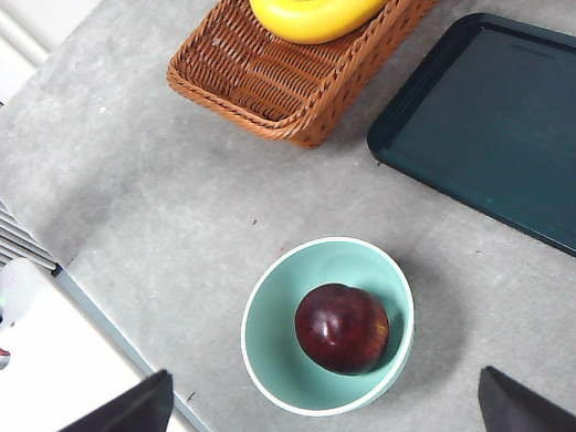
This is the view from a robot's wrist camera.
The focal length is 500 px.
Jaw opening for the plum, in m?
The plum measures 0.06 metres across.
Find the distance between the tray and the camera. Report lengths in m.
The range from the camera to the tray is 0.38 metres.
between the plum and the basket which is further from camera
Comparing the basket and the plum, the more distant object is the basket.
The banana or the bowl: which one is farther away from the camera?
Given the banana and the bowl, the farther one from the lens is the banana.
